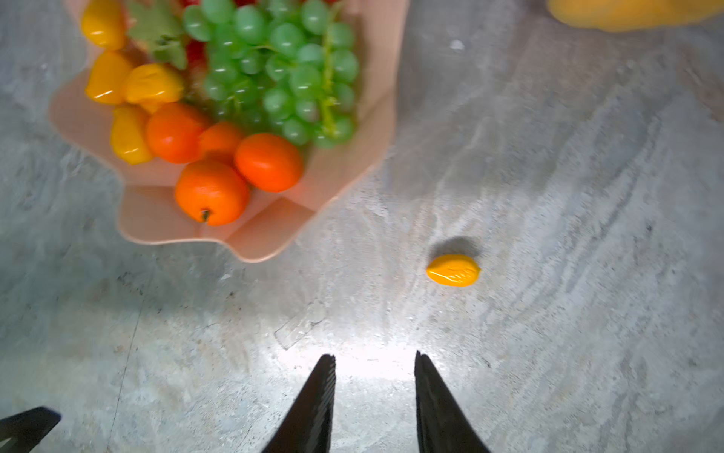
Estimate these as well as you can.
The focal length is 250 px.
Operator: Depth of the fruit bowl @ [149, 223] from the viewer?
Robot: Estimated at 0.176 meters.
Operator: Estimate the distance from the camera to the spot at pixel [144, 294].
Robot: Maybe 0.252 meters.
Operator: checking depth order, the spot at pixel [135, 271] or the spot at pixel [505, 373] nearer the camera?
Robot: Looks like the spot at pixel [505, 373].
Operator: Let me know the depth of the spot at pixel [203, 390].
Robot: About 0.246 meters.
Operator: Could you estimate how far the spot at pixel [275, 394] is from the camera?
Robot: It's roughly 0.235 meters from the lens.
